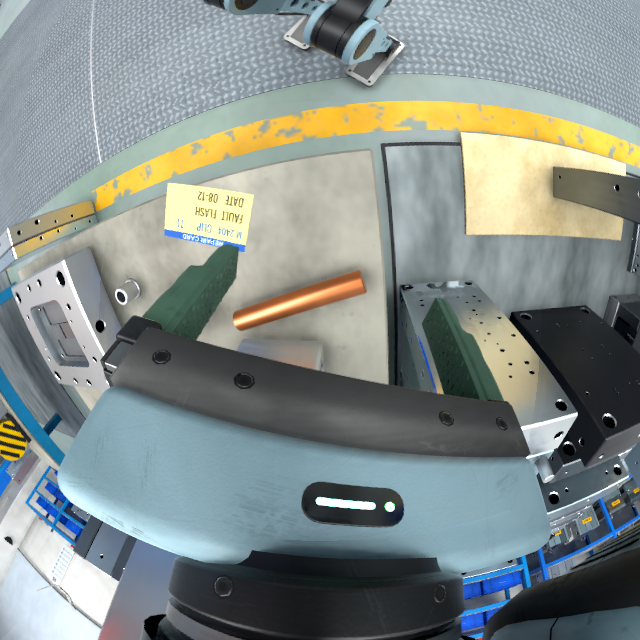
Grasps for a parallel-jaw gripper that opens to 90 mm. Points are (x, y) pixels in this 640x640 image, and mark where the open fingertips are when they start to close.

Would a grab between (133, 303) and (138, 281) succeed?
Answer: Yes

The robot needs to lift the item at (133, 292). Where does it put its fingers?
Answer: [[126, 275], [136, 302]]

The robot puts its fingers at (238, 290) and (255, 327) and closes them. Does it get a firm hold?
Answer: No

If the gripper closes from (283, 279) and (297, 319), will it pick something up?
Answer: Yes

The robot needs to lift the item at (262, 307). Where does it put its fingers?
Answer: [[289, 281], [304, 314]]

